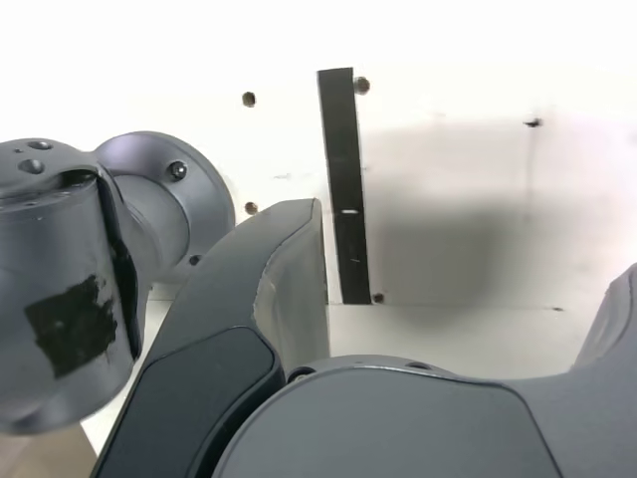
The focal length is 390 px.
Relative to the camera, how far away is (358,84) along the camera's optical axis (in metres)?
0.207

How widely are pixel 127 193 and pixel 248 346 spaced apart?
6.73 inches

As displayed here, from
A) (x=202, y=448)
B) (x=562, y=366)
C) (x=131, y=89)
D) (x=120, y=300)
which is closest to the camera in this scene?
(x=202, y=448)

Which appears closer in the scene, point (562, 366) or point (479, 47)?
point (479, 47)

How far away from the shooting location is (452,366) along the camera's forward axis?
277 mm

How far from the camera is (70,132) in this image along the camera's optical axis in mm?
250

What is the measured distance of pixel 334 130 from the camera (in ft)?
0.721

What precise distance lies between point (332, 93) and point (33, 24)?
0.180 metres

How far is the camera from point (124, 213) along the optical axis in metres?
0.183

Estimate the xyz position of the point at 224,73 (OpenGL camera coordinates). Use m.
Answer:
(-0.051, 0.093, -0.217)

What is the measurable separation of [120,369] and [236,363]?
14.9cm

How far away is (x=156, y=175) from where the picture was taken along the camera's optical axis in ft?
0.750

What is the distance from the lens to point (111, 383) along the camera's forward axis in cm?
18.2

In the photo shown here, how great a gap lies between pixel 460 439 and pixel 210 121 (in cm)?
22.0

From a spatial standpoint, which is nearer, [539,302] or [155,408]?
[155,408]

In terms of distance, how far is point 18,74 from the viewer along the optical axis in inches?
9.42

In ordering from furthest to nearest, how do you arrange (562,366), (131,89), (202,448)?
(562,366)
(131,89)
(202,448)

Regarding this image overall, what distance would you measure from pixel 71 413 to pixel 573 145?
27.5 centimetres

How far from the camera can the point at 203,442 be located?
0.057 m

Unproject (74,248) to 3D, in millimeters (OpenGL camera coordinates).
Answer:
(-94, -3, -150)

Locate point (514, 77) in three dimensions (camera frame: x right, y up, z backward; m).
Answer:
(0.099, 0.081, -0.192)

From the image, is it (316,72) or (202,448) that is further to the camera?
(316,72)

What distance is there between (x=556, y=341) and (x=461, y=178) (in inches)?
5.15
